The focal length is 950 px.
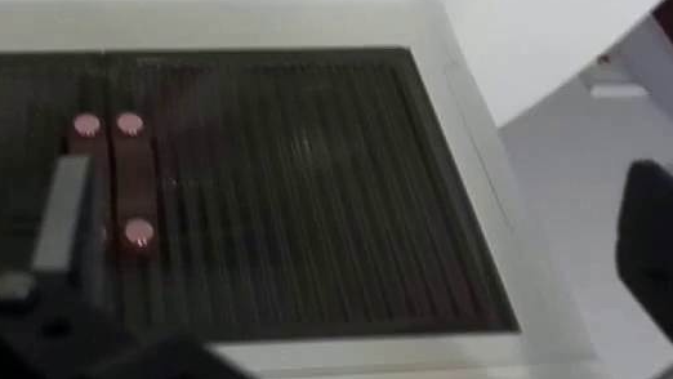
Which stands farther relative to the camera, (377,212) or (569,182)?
(569,182)

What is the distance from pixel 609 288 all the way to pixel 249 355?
46.4 centimetres

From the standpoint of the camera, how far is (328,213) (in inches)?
20.62

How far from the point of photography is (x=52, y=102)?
0.53 m

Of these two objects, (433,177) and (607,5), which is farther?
(607,5)

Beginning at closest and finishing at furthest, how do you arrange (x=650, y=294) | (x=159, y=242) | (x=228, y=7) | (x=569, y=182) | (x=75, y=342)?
(x=75, y=342)
(x=650, y=294)
(x=159, y=242)
(x=228, y=7)
(x=569, y=182)

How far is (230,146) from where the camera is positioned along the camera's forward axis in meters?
0.54

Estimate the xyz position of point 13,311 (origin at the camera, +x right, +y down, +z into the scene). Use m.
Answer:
(-0.038, 0.015, 0.109)

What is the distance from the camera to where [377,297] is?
0.50 meters

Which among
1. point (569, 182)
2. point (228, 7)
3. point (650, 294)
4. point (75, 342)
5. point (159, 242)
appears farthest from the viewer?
point (569, 182)

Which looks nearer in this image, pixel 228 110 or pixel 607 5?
pixel 228 110

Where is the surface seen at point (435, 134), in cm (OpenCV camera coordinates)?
(5.7, -3.3, 57.6)

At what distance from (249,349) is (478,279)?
0.13 meters

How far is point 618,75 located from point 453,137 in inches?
19.29

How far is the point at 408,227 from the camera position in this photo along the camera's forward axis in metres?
0.53

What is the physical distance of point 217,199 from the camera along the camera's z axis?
0.51 m

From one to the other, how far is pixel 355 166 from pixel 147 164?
0.389 feet

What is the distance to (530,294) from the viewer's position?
516mm

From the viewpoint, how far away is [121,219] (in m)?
0.49

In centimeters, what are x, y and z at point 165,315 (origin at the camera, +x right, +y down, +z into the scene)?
(-8.4, 6.1, 46.3)

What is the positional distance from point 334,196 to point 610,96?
1.763ft

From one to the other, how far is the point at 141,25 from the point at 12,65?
0.279 ft

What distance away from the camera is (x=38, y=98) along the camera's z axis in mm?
528
